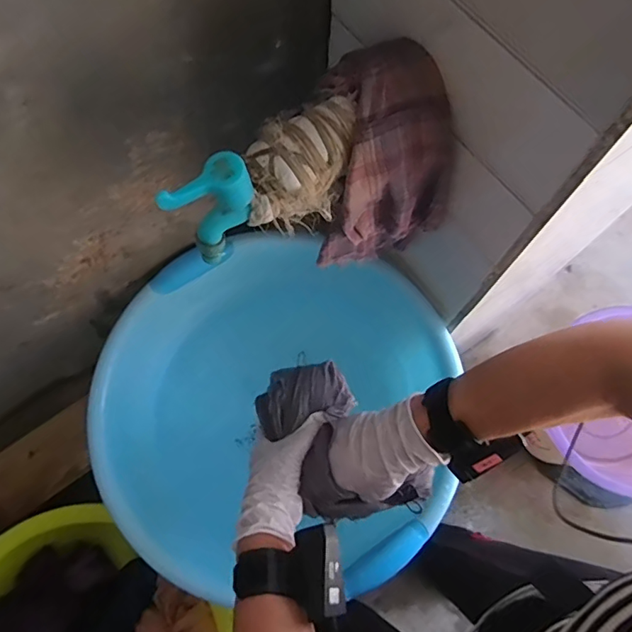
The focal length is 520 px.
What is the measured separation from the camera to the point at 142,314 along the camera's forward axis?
650 mm

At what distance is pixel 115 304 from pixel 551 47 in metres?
0.562

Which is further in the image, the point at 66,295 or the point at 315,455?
the point at 66,295

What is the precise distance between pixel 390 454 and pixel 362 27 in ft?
1.214

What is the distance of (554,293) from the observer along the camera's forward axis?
4.365 feet

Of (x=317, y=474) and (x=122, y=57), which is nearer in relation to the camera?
(x=122, y=57)

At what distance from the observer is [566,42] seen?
0.414 meters

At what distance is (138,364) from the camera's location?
2.135 feet

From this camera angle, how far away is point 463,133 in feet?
1.376

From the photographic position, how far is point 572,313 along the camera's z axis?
1.343 meters

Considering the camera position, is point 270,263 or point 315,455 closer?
point 315,455

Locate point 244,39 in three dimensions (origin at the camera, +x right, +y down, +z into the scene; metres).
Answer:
(-0.064, -0.246, 0.460)

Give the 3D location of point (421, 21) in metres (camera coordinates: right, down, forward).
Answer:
(0.077, -0.217, 0.381)

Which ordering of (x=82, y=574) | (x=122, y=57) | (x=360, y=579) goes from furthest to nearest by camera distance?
1. (x=82, y=574)
2. (x=360, y=579)
3. (x=122, y=57)

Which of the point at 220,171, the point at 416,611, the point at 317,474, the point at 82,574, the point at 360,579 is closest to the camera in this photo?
the point at 220,171

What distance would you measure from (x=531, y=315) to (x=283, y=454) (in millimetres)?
1041

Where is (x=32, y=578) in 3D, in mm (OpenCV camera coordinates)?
(-356, 330, 650)

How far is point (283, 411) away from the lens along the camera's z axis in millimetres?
529

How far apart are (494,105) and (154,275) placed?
1.463ft

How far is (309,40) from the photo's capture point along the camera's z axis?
496 millimetres

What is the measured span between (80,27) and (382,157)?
0.230 meters

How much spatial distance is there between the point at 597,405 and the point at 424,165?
226 millimetres

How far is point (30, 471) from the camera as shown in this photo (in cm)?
75.3
